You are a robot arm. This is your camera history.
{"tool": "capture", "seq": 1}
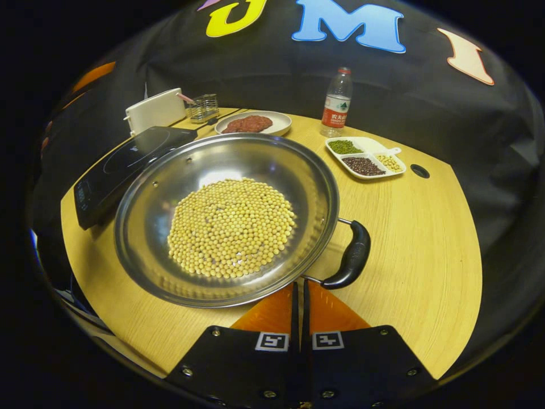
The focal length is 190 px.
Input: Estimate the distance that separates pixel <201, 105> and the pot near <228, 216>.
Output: 52.5 cm.
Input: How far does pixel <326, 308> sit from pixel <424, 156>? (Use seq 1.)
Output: 55.4 cm.
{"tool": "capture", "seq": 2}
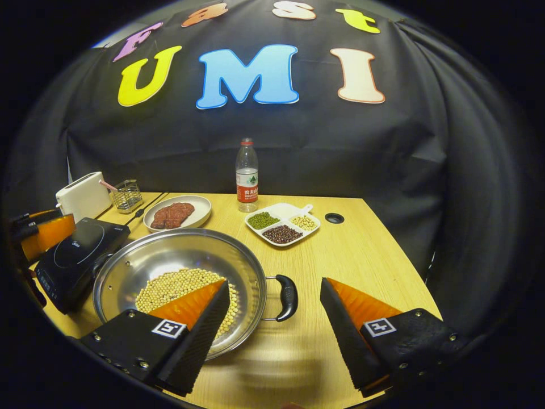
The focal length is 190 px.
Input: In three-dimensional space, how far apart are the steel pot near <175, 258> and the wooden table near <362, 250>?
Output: 39.0 cm.
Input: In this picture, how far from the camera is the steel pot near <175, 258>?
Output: 29.3 cm.
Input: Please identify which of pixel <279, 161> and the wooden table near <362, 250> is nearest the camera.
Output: The wooden table near <362, 250>.
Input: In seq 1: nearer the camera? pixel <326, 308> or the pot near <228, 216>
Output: Pixel <326, 308>.
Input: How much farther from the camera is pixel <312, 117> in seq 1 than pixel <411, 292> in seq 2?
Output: 30.4 cm.
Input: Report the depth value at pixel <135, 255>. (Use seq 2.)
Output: 25.6 cm.
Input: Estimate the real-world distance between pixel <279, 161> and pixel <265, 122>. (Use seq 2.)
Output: 15.1 cm.
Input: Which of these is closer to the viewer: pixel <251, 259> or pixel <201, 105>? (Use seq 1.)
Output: Pixel <251, 259>.
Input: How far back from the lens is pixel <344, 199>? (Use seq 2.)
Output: 59.4 cm.
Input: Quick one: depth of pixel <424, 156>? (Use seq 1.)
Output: 37.8 cm.
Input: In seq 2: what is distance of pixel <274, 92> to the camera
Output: 46.8 cm.
